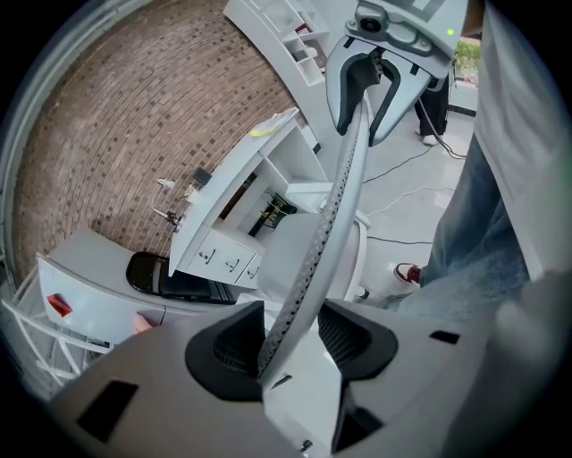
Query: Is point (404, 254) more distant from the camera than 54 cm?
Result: yes
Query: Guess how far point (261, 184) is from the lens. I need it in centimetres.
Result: approximately 124.9 cm
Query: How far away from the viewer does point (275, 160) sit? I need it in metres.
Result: approximately 1.240 m
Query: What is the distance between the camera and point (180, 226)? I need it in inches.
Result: approximately 33.2 in
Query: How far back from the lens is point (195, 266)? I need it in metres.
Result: approximately 0.715 m
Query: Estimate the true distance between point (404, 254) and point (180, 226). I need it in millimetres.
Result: approximately 1534 mm
